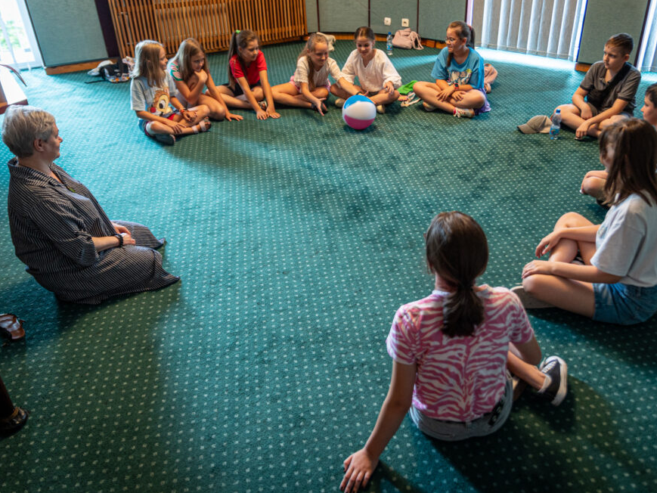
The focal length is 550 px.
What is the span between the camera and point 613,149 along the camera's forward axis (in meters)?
1.84

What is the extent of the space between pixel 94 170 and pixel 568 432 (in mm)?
3239

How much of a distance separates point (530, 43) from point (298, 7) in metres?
2.69

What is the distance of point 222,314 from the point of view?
234 cm

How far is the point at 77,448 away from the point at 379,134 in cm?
299

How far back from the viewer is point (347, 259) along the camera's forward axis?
2.67m

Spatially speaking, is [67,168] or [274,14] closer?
[67,168]

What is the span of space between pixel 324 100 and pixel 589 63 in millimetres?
2587

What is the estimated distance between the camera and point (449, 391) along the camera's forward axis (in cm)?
149

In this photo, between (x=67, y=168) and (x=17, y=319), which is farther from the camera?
(x=67, y=168)

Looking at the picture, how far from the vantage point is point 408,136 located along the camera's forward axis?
404 cm

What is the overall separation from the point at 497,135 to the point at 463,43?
0.78 m

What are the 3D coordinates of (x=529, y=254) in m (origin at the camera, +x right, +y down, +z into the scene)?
(0.97, 0.04, 2.61)

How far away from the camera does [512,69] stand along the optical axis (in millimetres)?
5294

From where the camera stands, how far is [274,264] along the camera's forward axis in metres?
2.67

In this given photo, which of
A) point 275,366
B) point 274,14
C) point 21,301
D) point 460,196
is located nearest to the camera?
point 275,366

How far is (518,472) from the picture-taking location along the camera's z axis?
160 cm

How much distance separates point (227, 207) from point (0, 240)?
1.19m

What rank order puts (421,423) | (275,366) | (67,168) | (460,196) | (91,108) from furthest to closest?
(91,108), (67,168), (460,196), (275,366), (421,423)

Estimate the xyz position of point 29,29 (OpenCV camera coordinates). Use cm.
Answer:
(-309, -225, 582)

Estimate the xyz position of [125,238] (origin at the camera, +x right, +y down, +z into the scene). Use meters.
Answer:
(-0.90, -0.04, 2.47)

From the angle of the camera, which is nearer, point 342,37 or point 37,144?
point 37,144

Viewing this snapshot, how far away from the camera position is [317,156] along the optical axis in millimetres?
3786
